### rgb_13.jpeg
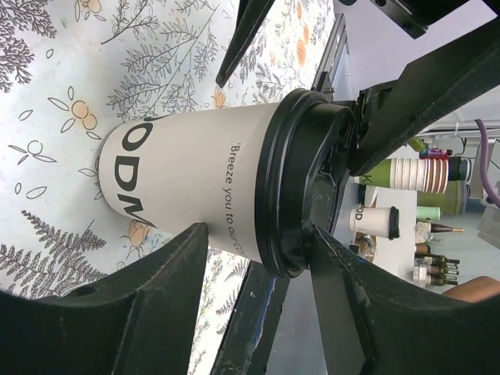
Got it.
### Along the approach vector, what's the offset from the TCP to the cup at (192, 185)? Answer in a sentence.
Along the tool axis, the cup at (192, 185) sits beyond the tool tip by 0.013 m.

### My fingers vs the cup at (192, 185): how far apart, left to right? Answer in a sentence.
The left/right gap between the gripper fingers and the cup at (192, 185) measures 0.028 m to the left.

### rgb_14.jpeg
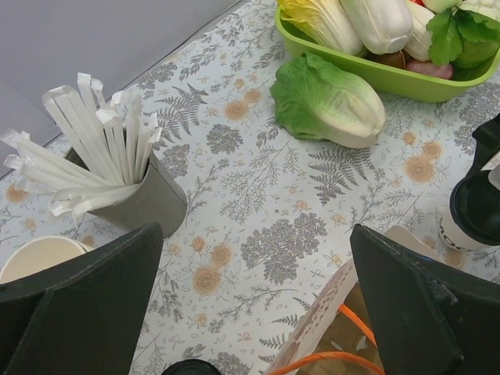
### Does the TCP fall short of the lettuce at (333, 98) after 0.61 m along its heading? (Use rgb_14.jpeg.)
no

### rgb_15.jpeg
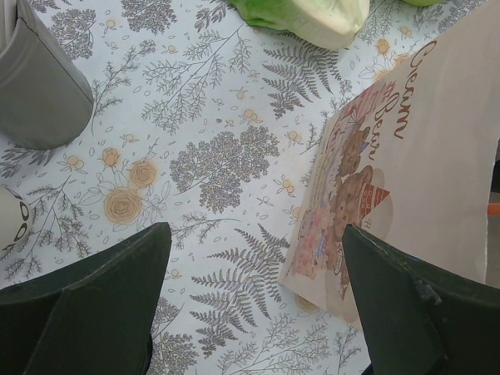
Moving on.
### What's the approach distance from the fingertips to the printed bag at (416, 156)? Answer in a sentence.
The gripper's remaining advance to be level with the printed bag at (416, 156) is 0.050 m.

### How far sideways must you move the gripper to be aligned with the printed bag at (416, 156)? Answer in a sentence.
For the fingers to line up with the printed bag at (416, 156), the hand should shift 0.088 m to the right.

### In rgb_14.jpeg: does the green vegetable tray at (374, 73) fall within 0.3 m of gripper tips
no

